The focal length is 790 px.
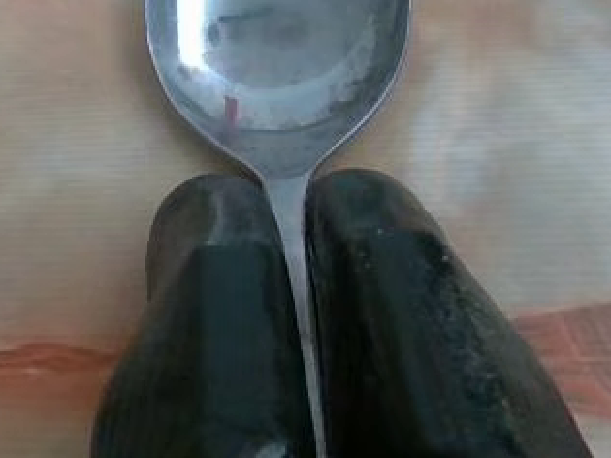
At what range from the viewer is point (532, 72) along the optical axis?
13.2 cm

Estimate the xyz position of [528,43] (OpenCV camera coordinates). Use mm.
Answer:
(36, -31, 135)

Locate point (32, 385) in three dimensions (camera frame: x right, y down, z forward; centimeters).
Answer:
(-3.5, 2.0, 9.6)

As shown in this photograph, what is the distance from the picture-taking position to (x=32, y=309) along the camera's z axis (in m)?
0.101

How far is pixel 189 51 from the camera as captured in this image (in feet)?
0.380

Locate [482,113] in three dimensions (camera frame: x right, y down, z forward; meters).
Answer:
(0.026, -0.018, 0.124)

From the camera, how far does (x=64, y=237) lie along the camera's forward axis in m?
0.107

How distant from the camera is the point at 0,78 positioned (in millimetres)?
128

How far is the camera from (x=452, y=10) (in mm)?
135

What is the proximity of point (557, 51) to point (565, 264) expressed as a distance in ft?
0.134

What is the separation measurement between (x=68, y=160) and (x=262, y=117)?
30mm

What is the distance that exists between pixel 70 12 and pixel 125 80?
25 mm

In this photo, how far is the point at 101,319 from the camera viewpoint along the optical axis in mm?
101

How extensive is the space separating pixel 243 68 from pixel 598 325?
0.060m

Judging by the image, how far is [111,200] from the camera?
0.361ft

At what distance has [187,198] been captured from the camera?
0.089 m
